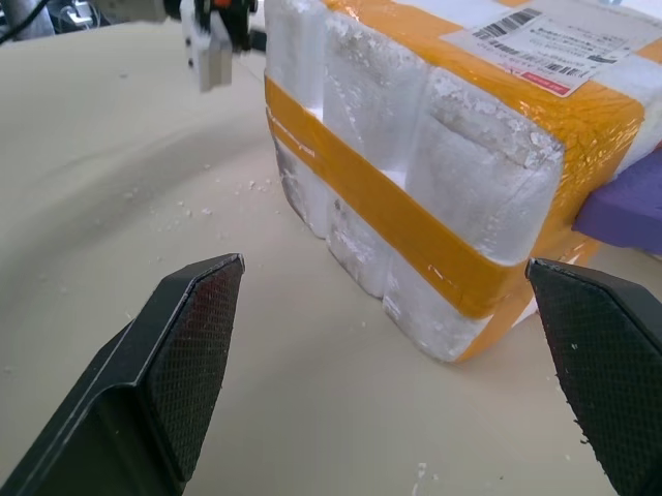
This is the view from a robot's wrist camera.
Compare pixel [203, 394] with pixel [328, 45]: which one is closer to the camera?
Of pixel [203, 394] and pixel [328, 45], nearest the camera position is pixel [203, 394].

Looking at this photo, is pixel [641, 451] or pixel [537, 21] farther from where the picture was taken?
Given pixel [641, 451] and pixel [537, 21], the farther one from the lens is pixel [537, 21].

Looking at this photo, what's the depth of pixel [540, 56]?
The depth at pixel [540, 56] is 0.179 m.

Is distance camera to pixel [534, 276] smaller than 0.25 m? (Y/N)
Y

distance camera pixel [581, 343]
Pixel [581, 343] appears at a camera distance of 0.079 m.

